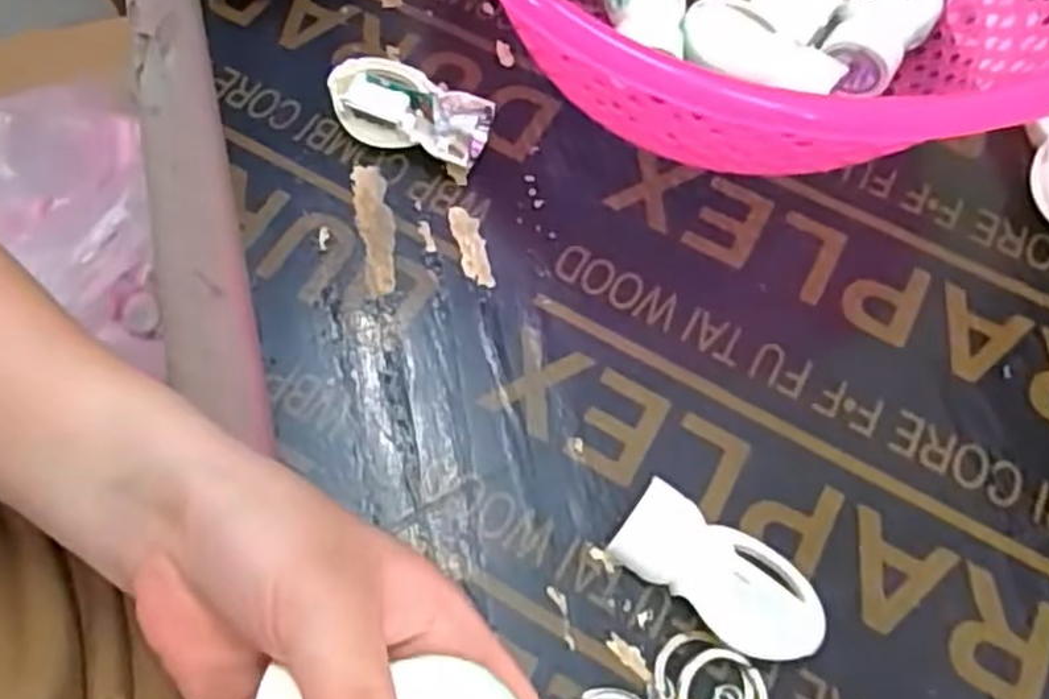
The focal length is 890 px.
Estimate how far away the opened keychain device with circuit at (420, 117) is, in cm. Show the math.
Endpoints: (327, 84), (489, 137)
Real span ≈ 6.9 cm
Apparent span = √((489 − 327)² + (137 − 84)²) = 170 px
Distance = focal length × real span ÷ apparent span = 890 × 6.9 ÷ 170 = 36.1 cm
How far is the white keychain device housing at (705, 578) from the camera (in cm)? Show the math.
Endpoints: (627, 516), (821, 646)
Real span ≈ 7.3 cm
Apparent span = √((821 − 627)² + (646 − 516)²) = 234 px
Distance = focal length × real span ÷ apparent span = 890 × 7.3 ÷ 234 = 27.8 cm
